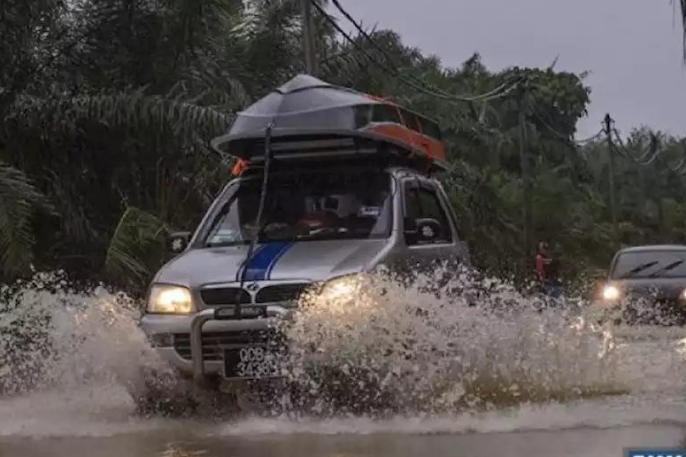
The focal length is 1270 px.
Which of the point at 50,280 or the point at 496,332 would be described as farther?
the point at 50,280

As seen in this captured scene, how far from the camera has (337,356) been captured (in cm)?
867

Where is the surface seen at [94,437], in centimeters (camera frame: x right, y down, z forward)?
(-169, 142, 867)

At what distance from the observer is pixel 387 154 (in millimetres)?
10696

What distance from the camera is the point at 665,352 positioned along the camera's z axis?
44.8ft

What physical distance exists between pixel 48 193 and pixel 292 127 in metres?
9.21

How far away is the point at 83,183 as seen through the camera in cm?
1970

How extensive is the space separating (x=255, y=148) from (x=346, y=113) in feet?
3.16

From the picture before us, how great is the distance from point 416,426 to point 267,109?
3320 millimetres

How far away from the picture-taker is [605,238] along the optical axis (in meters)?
48.0

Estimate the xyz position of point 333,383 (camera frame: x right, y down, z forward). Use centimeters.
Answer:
(-7, 108, 886)

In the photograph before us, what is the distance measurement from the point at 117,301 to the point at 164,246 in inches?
184

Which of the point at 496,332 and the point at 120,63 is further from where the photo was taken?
the point at 120,63

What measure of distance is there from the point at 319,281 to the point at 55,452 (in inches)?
81.9

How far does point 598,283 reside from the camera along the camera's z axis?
67.6 ft

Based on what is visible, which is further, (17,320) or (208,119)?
(208,119)

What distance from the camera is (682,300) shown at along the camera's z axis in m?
18.4

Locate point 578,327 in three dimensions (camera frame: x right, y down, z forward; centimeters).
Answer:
(197, 82, 1054)

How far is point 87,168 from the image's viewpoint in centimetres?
1971

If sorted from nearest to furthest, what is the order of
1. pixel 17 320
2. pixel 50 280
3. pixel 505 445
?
pixel 505 445
pixel 17 320
pixel 50 280

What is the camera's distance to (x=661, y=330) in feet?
56.6

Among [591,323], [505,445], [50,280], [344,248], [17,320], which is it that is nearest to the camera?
[505,445]

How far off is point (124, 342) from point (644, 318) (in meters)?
10.8
